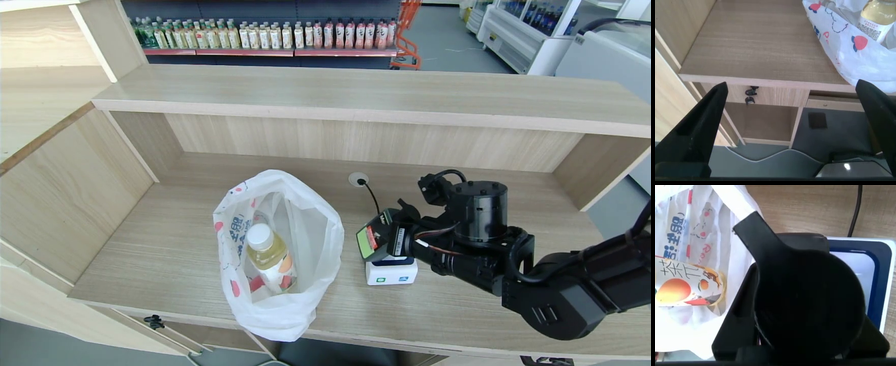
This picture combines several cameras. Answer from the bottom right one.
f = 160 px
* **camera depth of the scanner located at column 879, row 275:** 0.156 meters
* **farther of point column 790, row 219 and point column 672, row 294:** point column 790, row 219
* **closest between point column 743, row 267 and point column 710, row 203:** point column 743, row 267
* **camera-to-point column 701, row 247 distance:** 0.338 meters
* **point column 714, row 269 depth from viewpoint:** 0.304 meters
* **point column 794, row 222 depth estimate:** 0.267 meters
